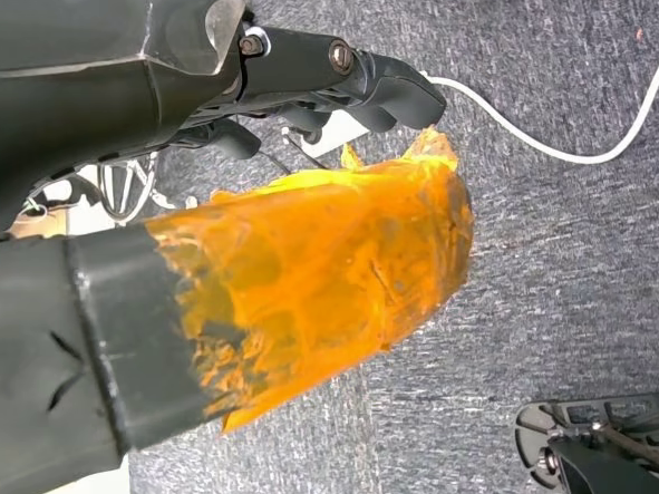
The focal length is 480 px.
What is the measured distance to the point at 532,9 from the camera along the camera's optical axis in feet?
1.94

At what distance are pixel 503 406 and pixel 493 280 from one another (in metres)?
0.15

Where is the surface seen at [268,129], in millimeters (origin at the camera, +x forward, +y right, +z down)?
(890, -115, -218)

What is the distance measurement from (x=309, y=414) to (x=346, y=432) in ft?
0.26

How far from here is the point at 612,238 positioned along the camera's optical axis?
52.4cm

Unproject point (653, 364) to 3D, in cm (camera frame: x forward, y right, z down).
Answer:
(49.6, 33.0, 11.9)

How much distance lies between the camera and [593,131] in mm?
539

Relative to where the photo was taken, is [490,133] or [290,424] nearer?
[490,133]

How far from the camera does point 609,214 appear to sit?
527 mm

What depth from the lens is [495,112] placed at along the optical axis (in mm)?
616

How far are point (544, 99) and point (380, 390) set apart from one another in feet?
1.48

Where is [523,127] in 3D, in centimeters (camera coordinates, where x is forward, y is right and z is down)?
(59.2, 23.6, -14.6)

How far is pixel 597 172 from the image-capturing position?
1.758 ft

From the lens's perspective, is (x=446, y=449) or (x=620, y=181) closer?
(x=620, y=181)

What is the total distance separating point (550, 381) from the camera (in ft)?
1.84

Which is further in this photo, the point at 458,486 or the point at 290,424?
the point at 290,424

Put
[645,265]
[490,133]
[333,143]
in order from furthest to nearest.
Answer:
[333,143]
[490,133]
[645,265]

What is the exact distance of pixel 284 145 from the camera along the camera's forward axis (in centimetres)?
86.3

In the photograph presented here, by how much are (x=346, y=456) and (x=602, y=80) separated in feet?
2.04

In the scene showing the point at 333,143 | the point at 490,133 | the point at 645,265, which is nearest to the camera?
the point at 645,265

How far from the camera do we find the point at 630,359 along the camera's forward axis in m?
0.51

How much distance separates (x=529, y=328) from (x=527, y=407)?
91 mm

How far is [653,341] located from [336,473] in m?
0.50
